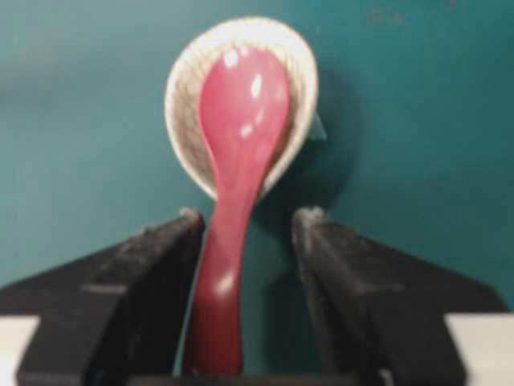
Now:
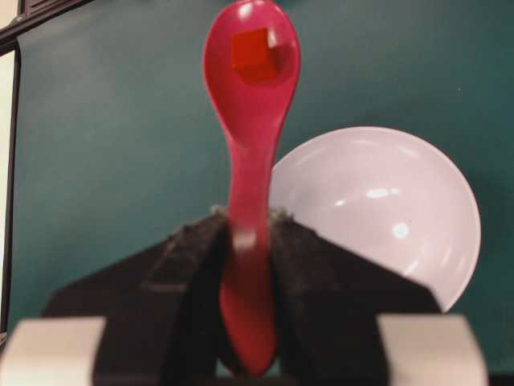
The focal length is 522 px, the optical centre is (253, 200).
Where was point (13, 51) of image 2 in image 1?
out of view
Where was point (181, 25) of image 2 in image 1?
out of view
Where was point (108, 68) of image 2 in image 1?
out of view
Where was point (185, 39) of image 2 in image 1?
out of view
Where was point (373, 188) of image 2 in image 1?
out of view
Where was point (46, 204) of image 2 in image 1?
out of view
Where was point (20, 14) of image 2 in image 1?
out of view
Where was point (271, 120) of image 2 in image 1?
moved
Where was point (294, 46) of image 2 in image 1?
moved
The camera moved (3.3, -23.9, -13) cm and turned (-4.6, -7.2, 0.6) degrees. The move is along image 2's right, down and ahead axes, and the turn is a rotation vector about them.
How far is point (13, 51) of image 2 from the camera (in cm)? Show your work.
Same point in image 1: out of view, so can't triangulate
Depth by eye ≈ 64.7 cm
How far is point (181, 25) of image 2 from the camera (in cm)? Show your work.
Same point in image 1: out of view, so can't triangulate
Depth by eye ≈ 56.6 cm
